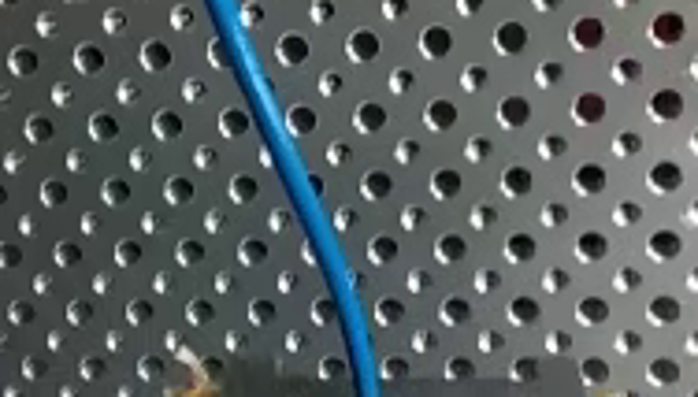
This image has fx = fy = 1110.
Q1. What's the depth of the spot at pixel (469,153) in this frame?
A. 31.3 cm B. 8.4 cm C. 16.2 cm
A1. A

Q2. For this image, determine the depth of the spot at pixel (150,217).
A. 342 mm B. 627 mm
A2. A

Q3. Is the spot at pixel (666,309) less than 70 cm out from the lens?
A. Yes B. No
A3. A

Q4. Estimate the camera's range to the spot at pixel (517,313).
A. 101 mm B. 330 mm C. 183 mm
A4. B

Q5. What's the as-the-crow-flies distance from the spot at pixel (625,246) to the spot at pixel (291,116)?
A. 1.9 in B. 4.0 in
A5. B

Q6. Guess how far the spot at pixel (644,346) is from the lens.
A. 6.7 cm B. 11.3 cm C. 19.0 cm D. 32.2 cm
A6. D

